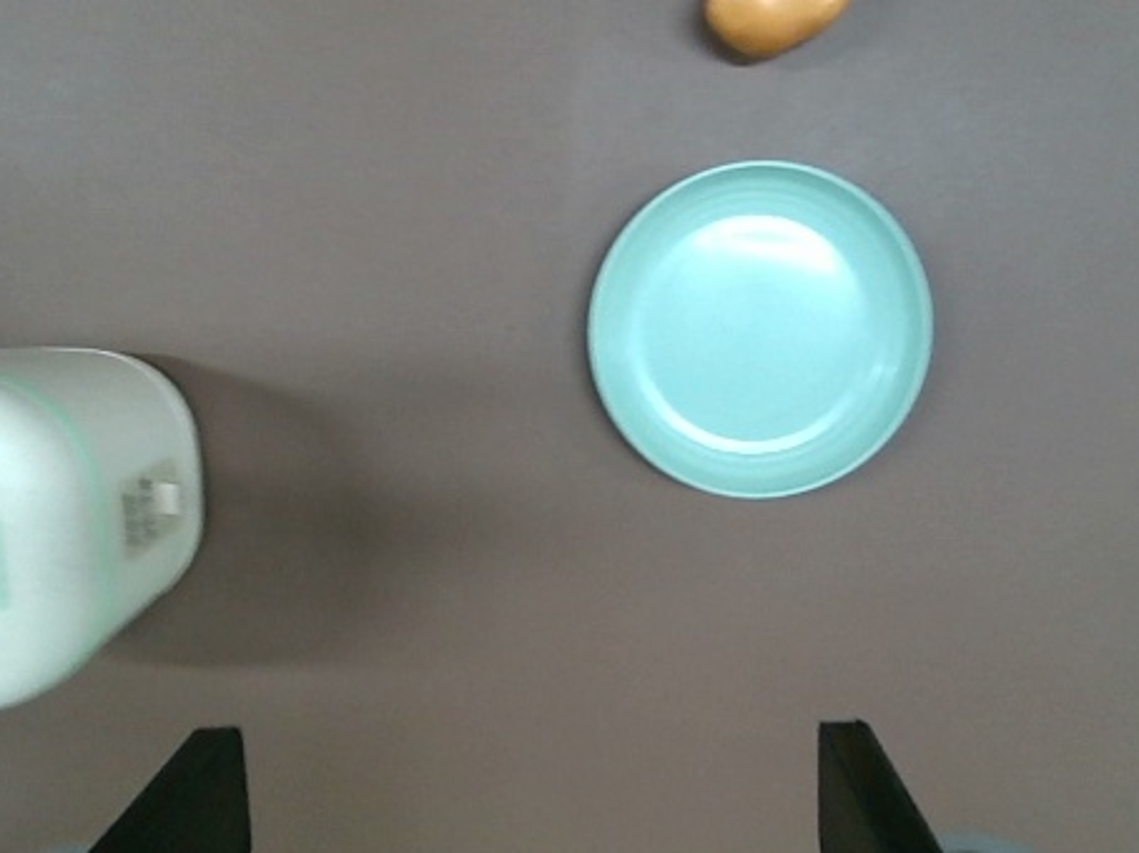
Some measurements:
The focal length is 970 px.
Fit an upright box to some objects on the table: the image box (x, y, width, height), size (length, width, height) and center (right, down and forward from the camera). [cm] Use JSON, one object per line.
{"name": "turquoise plate", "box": [590, 161, 343, 338], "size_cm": [19.5, 19.4, 2.1], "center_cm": [11.3, -5.6, 57.5]}

